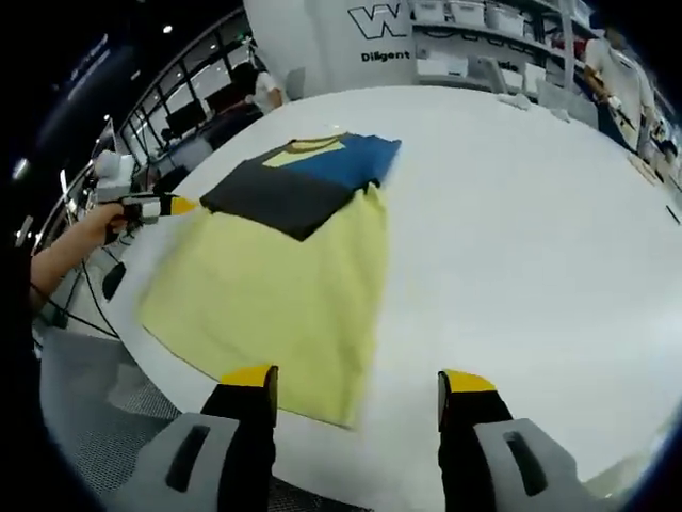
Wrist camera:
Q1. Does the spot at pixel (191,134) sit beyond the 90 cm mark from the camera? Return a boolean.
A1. true

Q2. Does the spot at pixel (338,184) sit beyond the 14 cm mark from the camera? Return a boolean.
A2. true

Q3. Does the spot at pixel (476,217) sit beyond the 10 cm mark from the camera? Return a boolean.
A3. true

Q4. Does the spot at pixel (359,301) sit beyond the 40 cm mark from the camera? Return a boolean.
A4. false

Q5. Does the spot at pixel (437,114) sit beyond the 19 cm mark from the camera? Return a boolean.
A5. true

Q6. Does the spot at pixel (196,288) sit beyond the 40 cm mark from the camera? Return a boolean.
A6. false

